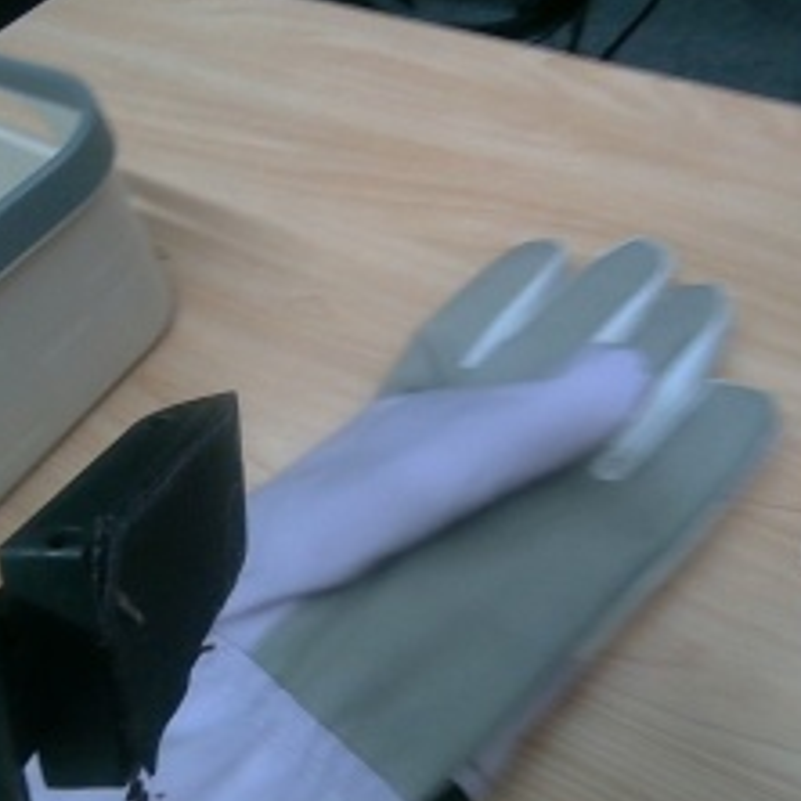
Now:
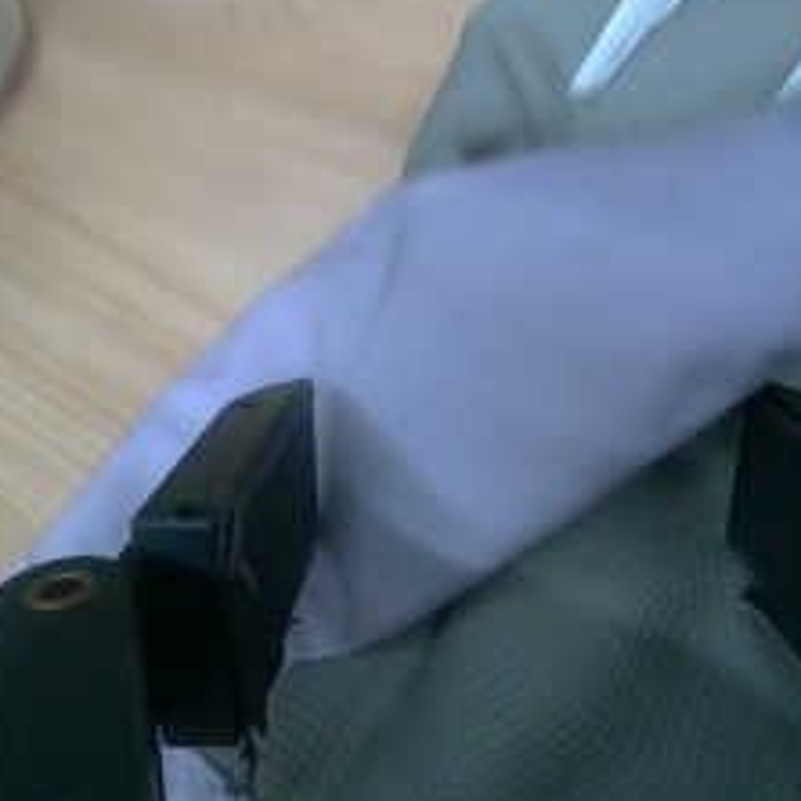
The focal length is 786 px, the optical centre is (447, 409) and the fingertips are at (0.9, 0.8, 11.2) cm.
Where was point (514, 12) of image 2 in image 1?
[439, 327]
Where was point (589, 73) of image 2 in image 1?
[475, 360]
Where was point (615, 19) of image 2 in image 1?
[489, 335]
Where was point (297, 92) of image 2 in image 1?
[322, 353]
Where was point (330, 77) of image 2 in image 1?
[341, 346]
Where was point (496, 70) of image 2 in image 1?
[426, 354]
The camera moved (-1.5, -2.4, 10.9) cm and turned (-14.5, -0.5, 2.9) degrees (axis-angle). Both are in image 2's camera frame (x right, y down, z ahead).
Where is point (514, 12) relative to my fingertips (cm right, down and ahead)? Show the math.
Match in image 1: (439, 327)
Lens distortion: small
With the camera's turn undone = (439, 327) rotated by (14.5, 0.5, -2.9) degrees = (436, 116)
Shift in y = 116 − 12 = 104 px
Pixels from centre = 116 − 409 = -293 px
Depth = (focal length × move down − pixels from centre × move ahead) ÷ shift = (786 × (-2.4) − (-293) × 10.9) ÷ 104 = (-1886.4 − (-3193.7)) ÷ 104 = 1307.3 ÷ 104 = 12.6 cm
Right of the camera = (x − centre x) × depth ÷ focal length = (514 − 447) × 12.6 ÷ 786 = 1.1 cm
Down from the camera = (y − centre y) × depth ÷ focal length = (12 − 409) × 12.6 ÷ 786 = -6.4 cm
Offset = (right, down, depth) − fingertips = (1.1, -6.4, 12.6) − (0.9, 0.8, 11.2) = (0.2, -7.2, 1.4) cm
Is that point where the fingertips would close? no
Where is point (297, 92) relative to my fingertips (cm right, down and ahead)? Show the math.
Match in image 1: (322, 353)
Lens distortion: small
With the camera's turn undone = (322, 353) rotated by (14.5, 0.5, -2.9) degrees = (315, 152)
Shift in y = 152 − 92 = 60 px
Pixels from centre = 152 − 409 = -257 px
Depth = (focal length × move down − pixels from centre × move ahead) ÷ shift = (786 × (-2.4) − (-257) × 10.9) ÷ 60 = (-1886.4 − (-2801.3)) ÷ 60 = 914.9 ÷ 60 = 15.2 cm
Right of the camera = (x − centre x) × depth ÷ focal length = (297 − 447) × 15.2 ÷ 786 = -2.9 cm
Down from the camera = (y − centre y) × depth ÷ focal length = (92 − 409) × 15.2 ÷ 786 = -6.1 cm
Offset = (right, down, depth) − fingertips = (-2.9, -6.1, 15.2) − (0.9, 0.8, 11.2) = (-3.8, -6.9, 4.0) cm
Is that point where the fingertips would close? no
